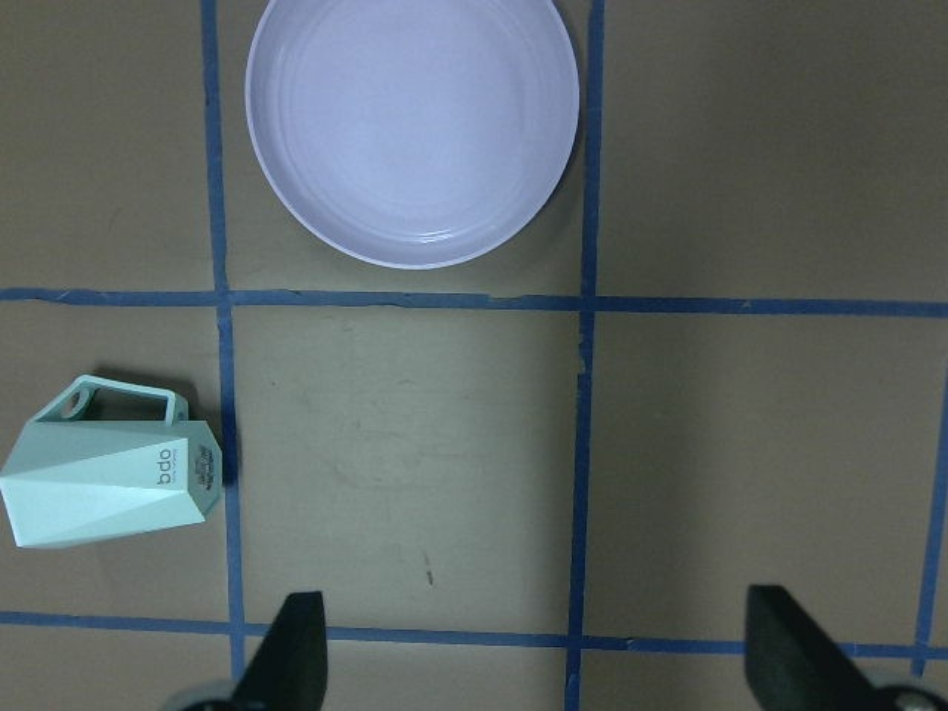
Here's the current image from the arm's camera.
Report the depth value at the plate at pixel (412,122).
42.9 cm
Which way should I jog the tool to line it up with the plate, left or right?
left
Looking through the gripper camera, what's the vertical distance between the gripper's aim line and the plate?
17.3 cm up
